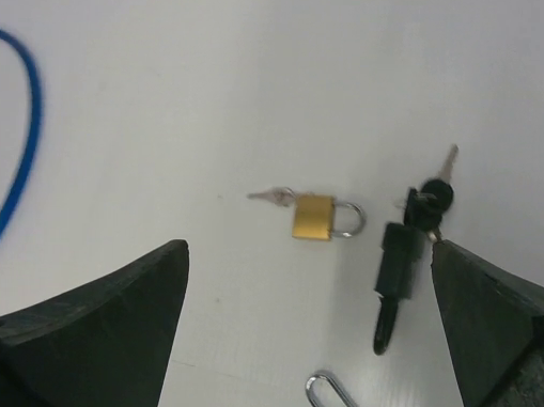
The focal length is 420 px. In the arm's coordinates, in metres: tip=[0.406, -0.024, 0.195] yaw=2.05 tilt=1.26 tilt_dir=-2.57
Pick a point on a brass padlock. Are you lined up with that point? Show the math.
Brass padlock: at (314, 212)
Spot straight below the gripper: (379, 308)
Gap right in the picture: about -0.048 m
Gap up in the picture: about 0.079 m
Picture right, in the arm's axes = (cos(yaw), sin(yaw)) = (cos(2.05), sin(2.05)) = (-0.461, 0.887)
Picture up, in the arm's axes = (-sin(yaw), cos(yaw)) = (-0.887, -0.461)
Move = gap right * picture right + gap up * picture up = -0.048 * (-0.461, 0.887) + 0.079 * (-0.887, -0.461) = (-0.048, -0.079) m
Goal = tip + move = (0.406, -0.024) + (-0.048, -0.079) = (0.358, -0.103) m
Distance to move = sqrt((-0.048)^2 + (-0.079)^2) = 0.092 m
Lined up (within 0.02 m)? 0.092 >= 0.02, so no
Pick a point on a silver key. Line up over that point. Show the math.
Silver key: at (281, 196)
Spot straight below the gripper: (379, 308)
Gap right in the picture: about -0.081 m
Gap up in the picture: about 0.101 m
Picture right, in the arm's axes = (cos(yaw), sin(yaw)) = (cos(2.05), sin(2.05)) = (-0.461, 0.887)
Picture up, in the arm's axes = (-sin(yaw), cos(yaw)) = (-0.887, -0.461)
Move = gap right * picture right + gap up * picture up = -0.081 * (-0.461, 0.887) + 0.101 * (-0.887, -0.461) = (-0.052, -0.118) m
Goal = tip + move = (0.406, -0.024) + (-0.052, -0.118) = (0.354, -0.142) m
Distance to move = sqrt((-0.052)^2 + (-0.118)^2) = 0.129 m
Lined up to begin with (within 0.02 m)? 0.129 >= 0.02, so no
